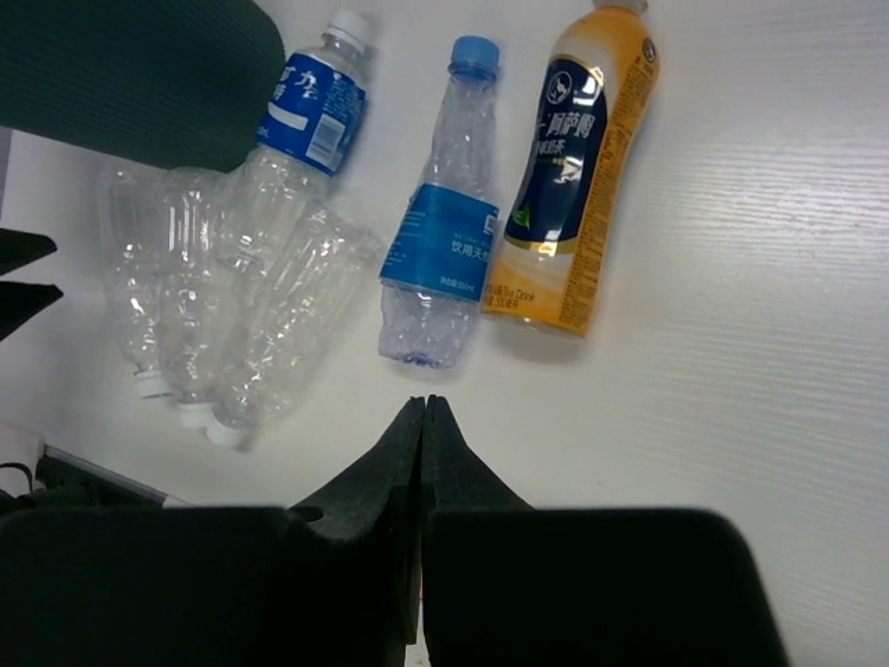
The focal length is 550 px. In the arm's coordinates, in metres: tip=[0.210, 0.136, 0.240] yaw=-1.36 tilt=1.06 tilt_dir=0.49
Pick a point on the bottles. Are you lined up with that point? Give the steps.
Bottles: pixel (422, 327)
Where the gripper would land if lowered straight down: (598, 405)
Offset right in the picture ≈ -0.102 m
Offset up in the picture ≈ 0.052 m
Picture right, in the arm's axes = (cos(yaw), sin(yaw)) = (cos(-1.36), sin(-1.36)) = (0.209, -0.978)
Picture up, in the arm's axes = (-sin(yaw), cos(yaw)) = (0.978, 0.209)
Move = offset right · picture right + offset up · picture up = -0.102 · (0.209, -0.978) + 0.052 · (0.978, 0.209) = (0.030, 0.111) m
Target = tip + move = (0.210, 0.136) + (0.030, 0.111) = (0.240, 0.247) m
Length of the move = √(0.030² + 0.111²) = 0.115 m
Lined up (within 0.02 m)? 0.115 ≥ 0.02, so no
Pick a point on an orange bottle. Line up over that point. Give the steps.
Orange bottle: pixel (577, 168)
Where the gripper would land if lowered straight down: (598, 405)
Offset right in the picture ≈ 0.008 m (measured parallel to the ground, though from here the point appears left of the landing spot)
Offset up in the picture ≈ 0.125 m
Picture right, in the arm's axes = (cos(yaw), sin(yaw)) = (cos(-1.36), sin(-1.36)) = (0.209, -0.978)
Picture up, in the arm's axes = (-sin(yaw), cos(yaw)) = (0.978, 0.209)
Move = offset right · picture right + offset up · picture up = 0.008 · (0.209, -0.978) + 0.125 · (0.978, 0.209) = (0.124, 0.018) m
Target = tip + move = (0.210, 0.136) + (0.124, 0.018) = (0.334, 0.154) m
Length of the move = √(0.124² + 0.018²) = 0.125 m
Lined up before the move (within 0.02 m)? 0.125 ≥ 0.02, so no
